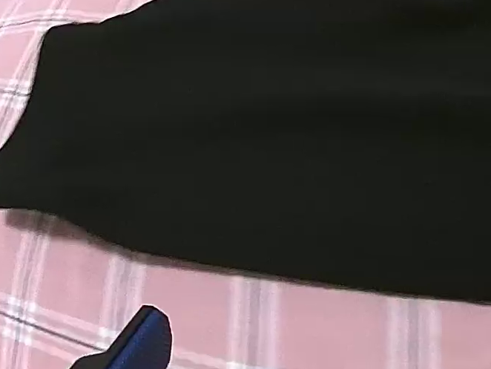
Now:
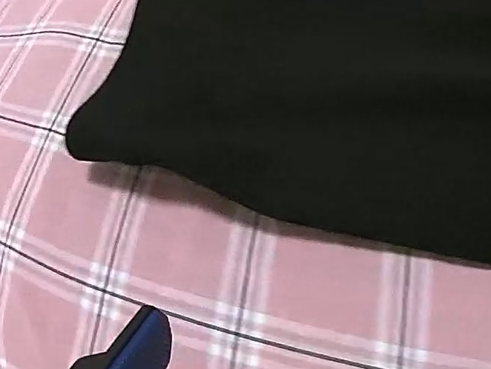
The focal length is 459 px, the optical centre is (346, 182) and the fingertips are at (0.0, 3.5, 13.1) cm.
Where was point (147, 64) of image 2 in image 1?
[50, 112]
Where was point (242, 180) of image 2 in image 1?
[121, 215]
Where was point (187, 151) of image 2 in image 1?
[76, 192]
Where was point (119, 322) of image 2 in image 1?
[31, 347]
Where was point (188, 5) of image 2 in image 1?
[79, 54]
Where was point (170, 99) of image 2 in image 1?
[60, 147]
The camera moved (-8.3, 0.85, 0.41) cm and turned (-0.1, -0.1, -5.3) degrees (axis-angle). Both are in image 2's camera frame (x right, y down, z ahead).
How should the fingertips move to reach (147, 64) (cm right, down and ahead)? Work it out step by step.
Match in image 1: (50, 112)
Lens distortion: too large to triangulate
Depth ~ 28.2 cm
Right of the camera ~ -13.4 cm
Down from the camera ~ -8.0 cm
From the fingertips = (right, down, depth) - fingertips = (-13.4, -8.0, 28.2) - (0.0, 3.5, 13.1) = (-13.4, -11.5, 15.1) cm
Between the fingers? no
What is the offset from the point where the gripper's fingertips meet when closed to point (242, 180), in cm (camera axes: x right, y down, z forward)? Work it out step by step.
Match in image 1: (121, 215)
Lens distortion: too large to triangulate
Depth ~ 24.9 cm
Right of the camera ~ -5.8 cm
Down from the camera ~ -0.2 cm
From the fingertips = (right, down, depth) - fingertips = (-5.8, -0.2, 24.9) - (0.0, 3.5, 13.1) = (-5.8, -3.7, 11.8) cm
Between the fingers? no
